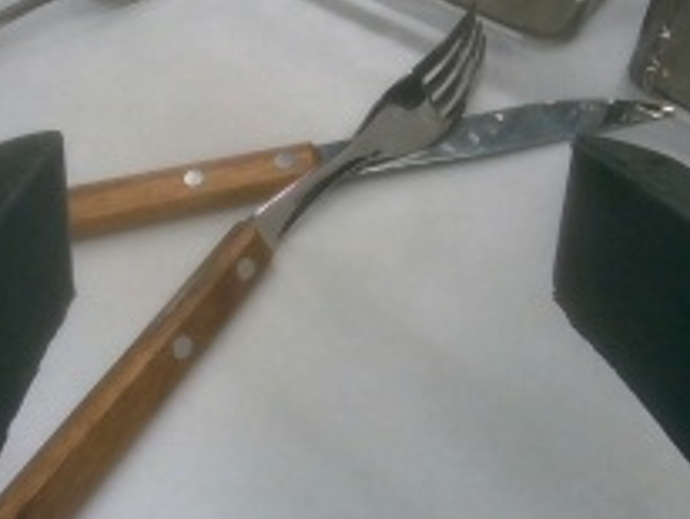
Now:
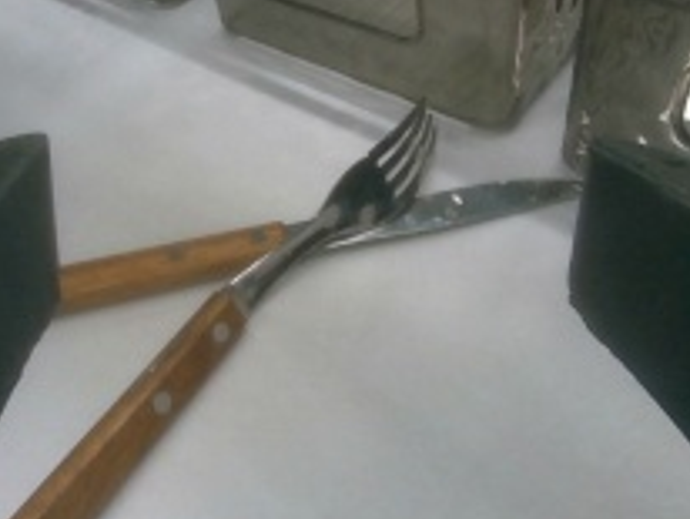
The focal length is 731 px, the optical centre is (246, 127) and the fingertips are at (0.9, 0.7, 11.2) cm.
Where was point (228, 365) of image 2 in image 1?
[253, 302]
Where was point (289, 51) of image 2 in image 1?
out of view
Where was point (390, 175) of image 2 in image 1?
[435, 94]
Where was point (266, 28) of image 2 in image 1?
out of view
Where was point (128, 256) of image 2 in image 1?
[140, 178]
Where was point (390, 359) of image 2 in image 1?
[431, 301]
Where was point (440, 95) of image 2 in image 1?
out of view
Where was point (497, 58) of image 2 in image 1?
out of view
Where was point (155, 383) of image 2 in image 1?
[175, 325]
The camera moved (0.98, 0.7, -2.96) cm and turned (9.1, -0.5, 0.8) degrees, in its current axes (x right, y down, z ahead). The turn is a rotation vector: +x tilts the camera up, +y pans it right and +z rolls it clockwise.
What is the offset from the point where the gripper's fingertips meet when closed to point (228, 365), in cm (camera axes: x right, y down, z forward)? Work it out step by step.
Match in image 1: (253, 302)
Lens distortion: small
Without the rotation = (253, 302) rotated by (-9.1, 0.5, -0.8) degrees = (263, 431)
Parallax in y = 431 - 365 = 66 px
Pixels from centre = 431 - 127 = 304 px
Depth = (focal length * move down - pixels from centre * move ahead) / parallax = (731 * 0.7 - 304 * (-2.96)) / 66 = (511.7 - (-899.84)) / 66 = 1411.54 / 66 = 21.4 cm
Right of the camera = (x - centre x) * depth / focal length = (228 - 246) * 21.4 / 731 = -0.5 cm
Down from the camera = (y - centre y) * depth / focal length = (365 - 127) * 21.4 / 731 = 7.0 cm
Offset = (right, down, depth) - fingertips = (-0.5, 7.0, 21.4) - (0.9, 0.7, 11.2) = (-1.4, 6.3, 10.2) cm
Is that point where the fingertips would close? no
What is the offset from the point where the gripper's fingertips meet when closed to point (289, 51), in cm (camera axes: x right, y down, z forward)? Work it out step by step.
Match in image 1: out of view, so can't triangulate
Depth by eye: about 32.5 cm
Right of the camera = (x - centre x) * depth / focal length = (289 - 246) * 32.5 / 731 = 1.9 cm
Down from the camera = (y - centre y) * depth / focal length = (51 - 127) * 32.5 / 731 = -3.4 cm
Offset = (right, down, depth) - fingertips = (1.9, -3.4, 32.5) - (0.9, 0.7, 11.2) = (1.0, -4.1, 21.3) cm
Is that point where the fingertips would close? no
